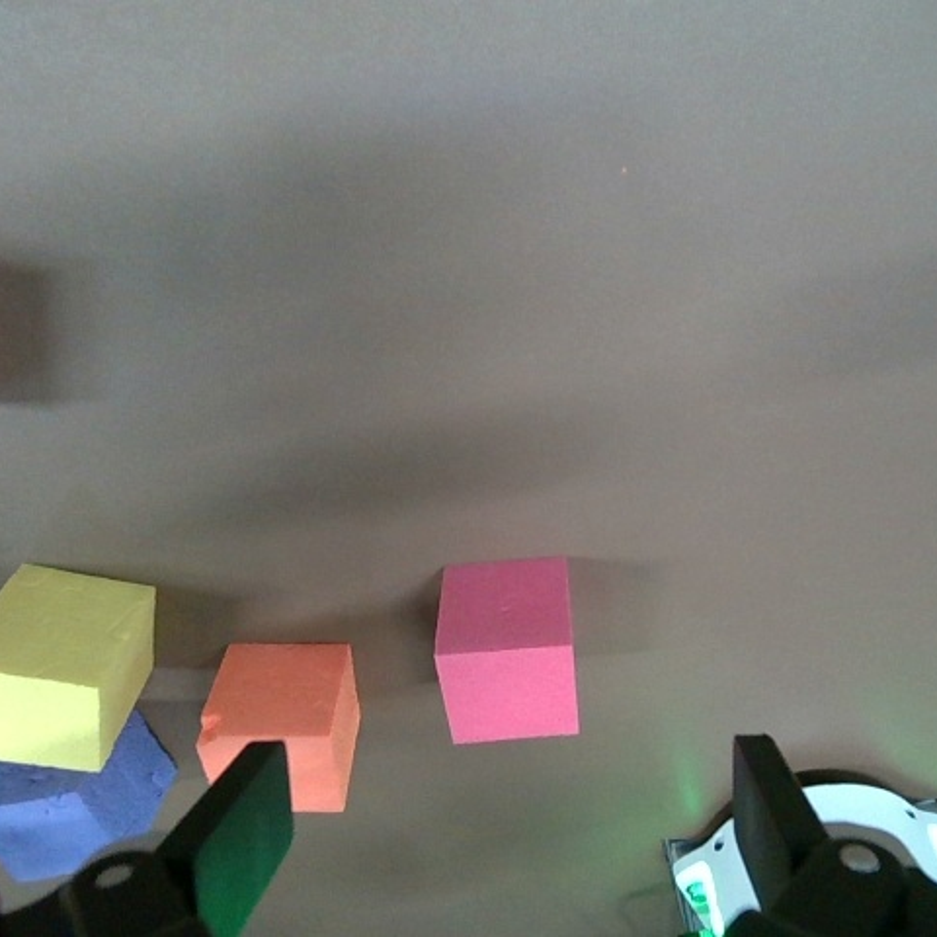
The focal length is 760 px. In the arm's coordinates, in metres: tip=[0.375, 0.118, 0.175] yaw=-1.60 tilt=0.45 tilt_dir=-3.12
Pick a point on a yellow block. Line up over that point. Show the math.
Yellow block: pixel (43, 678)
Where the gripper would land: (520, 380)
Error right in the image ≈ -0.202 m
Error up in the image ≈ -0.102 m
Image right, in the arm's axes = (cos(yaw), sin(yaw)) = (cos(-1.60), sin(-1.60)) = (-0.029, -1.000)
Image up, in the arm's axes = (-sin(yaw), cos(yaw)) = (1.000, -0.029)
Move = error right × image right + error up × image up = -0.202 × (-0.029, -1.000) + (-0.102) × (1.000, -0.029) = (-0.096, 0.205) m
Target = tip + move = (0.375, 0.118) + (-0.096, 0.205) = (0.279, 0.323) m
Distance to move = √((-0.096)² + 0.205²) = 0.226 m
Lined up before moving (within 0.02 m)? 0.226 ≥ 0.02, so no
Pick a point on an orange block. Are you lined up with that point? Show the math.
Orange block: pixel (291, 693)
Where the gripper would land: (520, 380)
Error right in the image ≈ -0.116 m
Error up in the image ≈ -0.148 m
Image right, in the arm's axes = (cos(yaw), sin(yaw)) = (cos(-1.60), sin(-1.60)) = (-0.029, -1.000)
Image up, in the arm's axes = (-sin(yaw), cos(yaw)) = (1.000, -0.029)
Move = error right × image right + error up × image up = -0.116 × (-0.029, -1.000) + (-0.148) × (1.000, -0.029) = (-0.145, 0.120) m
Target = tip + move = (0.375, 0.118) + (-0.145, 0.120) = (0.230, 0.238) m
Distance to move = √((-0.145)² + 0.120²) = 0.188 m
Lined up (within 0.02 m)? 0.188 ≥ 0.02, so no
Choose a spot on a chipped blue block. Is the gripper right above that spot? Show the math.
Chipped blue block: pixel (43, 818)
Where the gripper would land: (520, 380)
Error right in the image ≈ -0.237 m
Error up in the image ≈ -0.198 m
Image right, in the arm's axes = (cos(yaw), sin(yaw)) = (cos(-1.60), sin(-1.60)) = (-0.029, -1.000)
Image up, in the arm's axes = (-sin(yaw), cos(yaw)) = (1.000, -0.029)
Move = error right × image right + error up × image up = -0.237 × (-0.029, -1.000) + (-0.198) × (1.000, -0.029) = (-0.191, 0.243) m
Target = tip + move = (0.375, 0.118) + (-0.191, 0.243) = (0.184, 0.361) m
Distance to move = √((-0.191)² + 0.243²) = 0.309 m
Lined up (within 0.02 m)? 0.309 ≥ 0.02, so no
